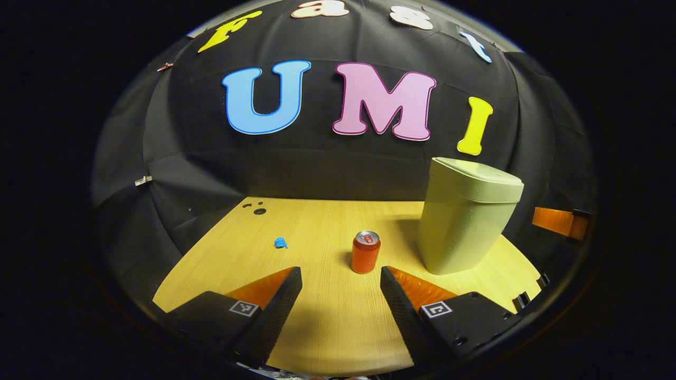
how far away is the small blue crumpled paper at column 280, row 242 from the surface at column 463, row 146
Options: 787 millimeters | 2180 millimeters | 1309 millimeters
787 millimeters
What's the distance from my viewpoint to the wooden table at column 327, row 322?
Options: 432 millimeters | 131 millimeters | 786 millimeters | 238 millimeters
238 millimeters
the camera and the orange pop can at column 365, row 252 less than 200 millimeters apart?
Options: No | Yes
No
